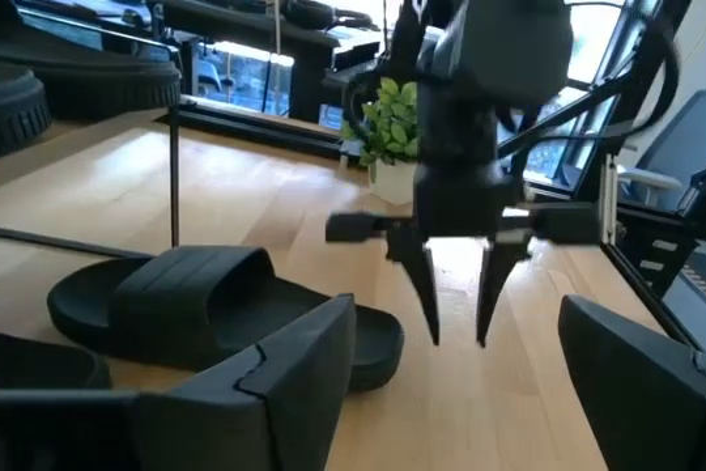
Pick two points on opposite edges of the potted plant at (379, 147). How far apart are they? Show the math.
True size: about 14.7 cm
Edge pixels: (379, 87), (379, 196)
Size in pixels = 196 - 87 = 109 px
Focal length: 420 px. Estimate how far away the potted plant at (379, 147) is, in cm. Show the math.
Distance = focal length * true size / size in pixels = 420 * 14.7 / 109 = 56.6 cm
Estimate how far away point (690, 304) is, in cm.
260.2
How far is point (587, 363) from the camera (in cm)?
8.7
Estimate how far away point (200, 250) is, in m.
0.33
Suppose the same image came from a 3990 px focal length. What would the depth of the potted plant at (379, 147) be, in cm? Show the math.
Distance = focal length * true size / size in pixels = 3990 * 14.7 / 109 = 538.1 cm
